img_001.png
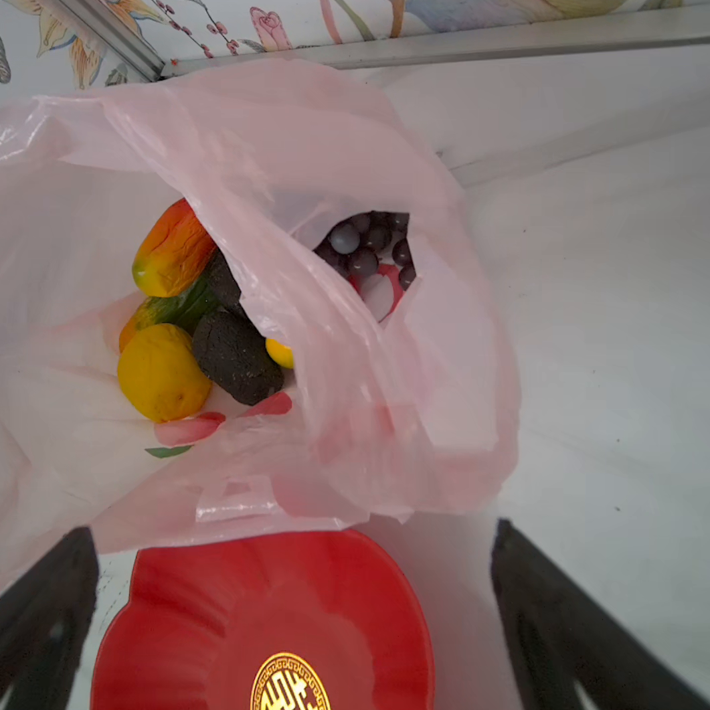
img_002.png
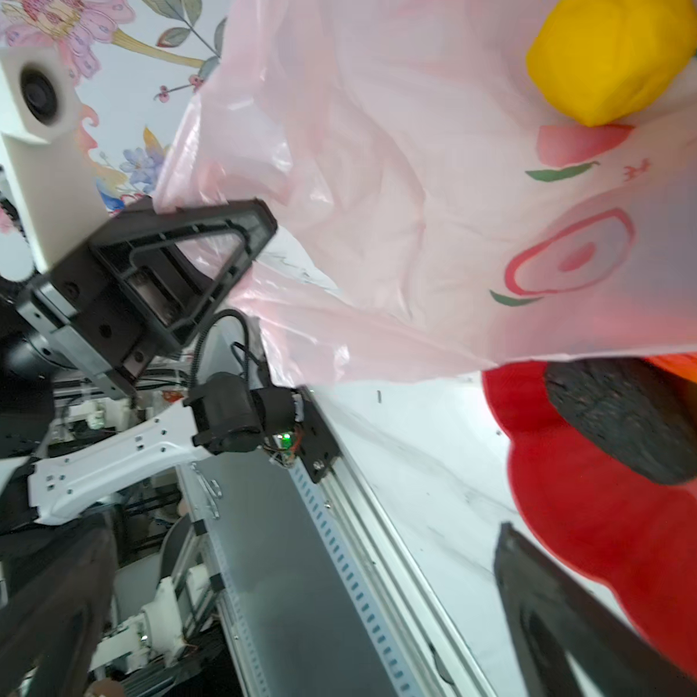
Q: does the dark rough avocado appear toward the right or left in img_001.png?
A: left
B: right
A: A: left
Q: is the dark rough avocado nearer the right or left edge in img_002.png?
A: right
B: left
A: A: right
